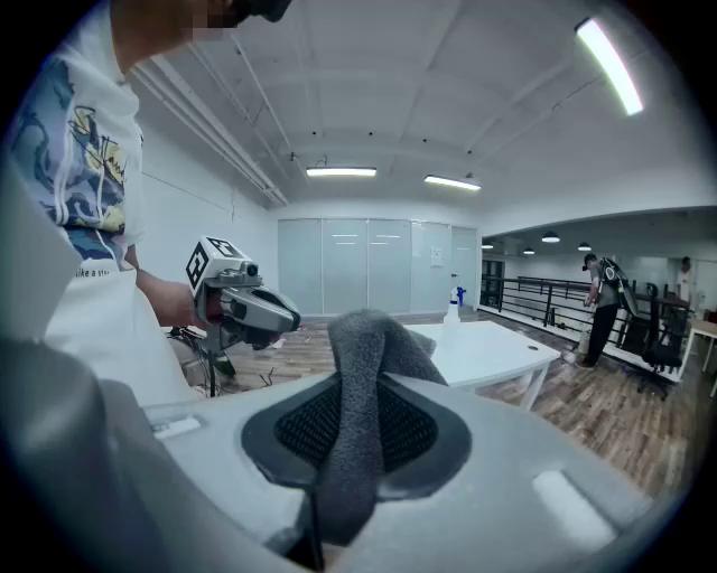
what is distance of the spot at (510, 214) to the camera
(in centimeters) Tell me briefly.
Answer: The z-distance from the camera to the spot at (510, 214) is 310 cm.
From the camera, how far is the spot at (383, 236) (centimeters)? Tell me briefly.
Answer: The depth of the spot at (383, 236) is 395 cm.
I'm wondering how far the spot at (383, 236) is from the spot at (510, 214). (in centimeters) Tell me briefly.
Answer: Taking depth into account, the spot at (510, 214) and the spot at (383, 236) are 320 cm apart.
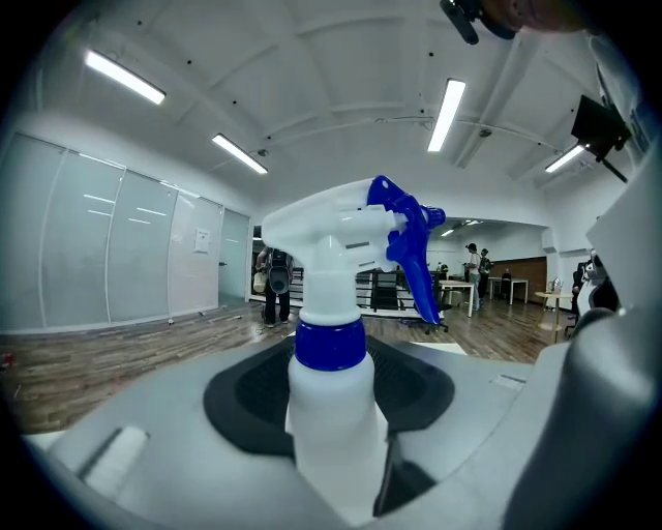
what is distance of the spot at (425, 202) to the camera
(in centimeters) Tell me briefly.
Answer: The z-distance from the camera to the spot at (425, 202) is 283 cm.
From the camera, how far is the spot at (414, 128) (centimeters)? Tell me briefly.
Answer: The depth of the spot at (414, 128) is 210 cm.
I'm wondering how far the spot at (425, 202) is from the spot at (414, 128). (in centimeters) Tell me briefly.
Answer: Taking depth into account, the spot at (414, 128) and the spot at (425, 202) are 145 cm apart.
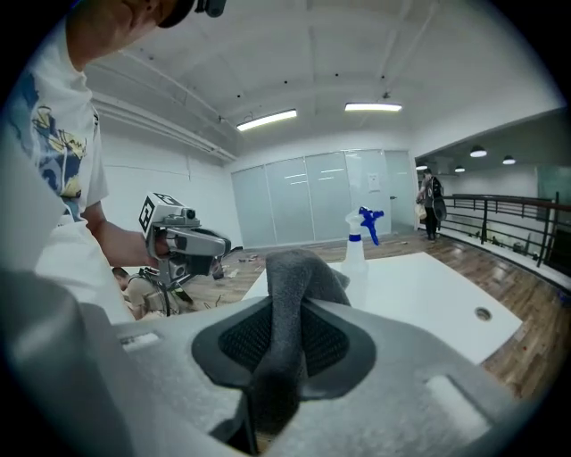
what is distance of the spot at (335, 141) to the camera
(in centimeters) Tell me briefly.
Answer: The z-distance from the camera to the spot at (335, 141) is 312 cm.
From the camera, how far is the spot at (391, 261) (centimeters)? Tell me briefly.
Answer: The depth of the spot at (391, 261) is 56 cm.
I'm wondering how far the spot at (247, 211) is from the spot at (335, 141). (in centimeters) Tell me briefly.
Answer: Taking depth into account, the spot at (335, 141) and the spot at (247, 211) are 314 cm apart.
